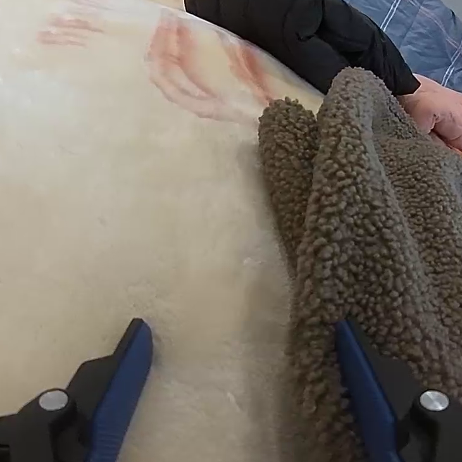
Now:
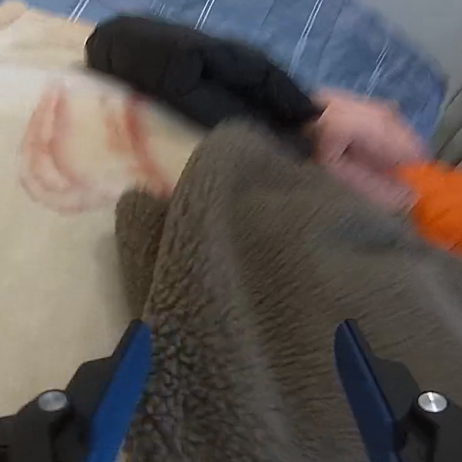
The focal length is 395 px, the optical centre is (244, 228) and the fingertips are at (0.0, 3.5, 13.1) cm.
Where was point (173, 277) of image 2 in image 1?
[339, 179]
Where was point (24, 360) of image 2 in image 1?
[170, 242]
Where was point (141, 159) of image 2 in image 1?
[263, 91]
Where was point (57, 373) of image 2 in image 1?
[206, 263]
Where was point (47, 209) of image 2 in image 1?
[185, 110]
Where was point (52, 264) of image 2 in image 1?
[197, 155]
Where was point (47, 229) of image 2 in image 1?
[188, 125]
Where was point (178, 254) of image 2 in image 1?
[344, 159]
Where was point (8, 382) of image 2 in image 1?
[152, 263]
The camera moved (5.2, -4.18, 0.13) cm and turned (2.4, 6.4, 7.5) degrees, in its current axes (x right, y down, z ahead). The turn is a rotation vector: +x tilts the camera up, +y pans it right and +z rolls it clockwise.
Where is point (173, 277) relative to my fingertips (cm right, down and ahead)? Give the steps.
Same point in image 1: (339, 179)
Lens distortion: small
Corrected for the turn = (339, 179) rotated by (-2.4, -6.4, -7.5) degrees = (287, 188)
Parallax in x = 287 - 173 = 114 px
Pixels from centre = 287 - 244 = 43 px
Depth = (focal length × move right - pixels from centre × move ahead) / parallax = (395 × 5.2 - 43 × 0.13) / 114 = (2054 - 5.59) / 114 = 2048.41 / 114 = 18.0 cm
Right of the camera = (x - centre x) × depth / focal length = (173 - 244) × 18.0 / 395 = -3.2 cm
Down from the camera = (y - centre y) × depth / focal length = (277 - 228) × 18.0 / 395 = 2.2 cm
Offset = (right, down, depth) - fingertips = (-3.2, 2.2, 18.0) - (0.0, 3.5, 13.1) = (-3.2, -1.3, 4.9) cm
Between the fingers? no
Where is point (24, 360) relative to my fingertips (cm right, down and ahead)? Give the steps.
Same point in image 1: (170, 242)
Lens distortion: too large to triangulate
Depth by eye ≈ 14.4 cm
Right of the camera ≈ -9.5 cm
Down from the camera ≈ 5.7 cm
Offset = (right, down, depth) - fingertips = (-9.5, 5.7, 14.4) - (0.0, 3.5, 13.1) = (-9.5, 2.2, 1.3) cm
Between the fingers? no
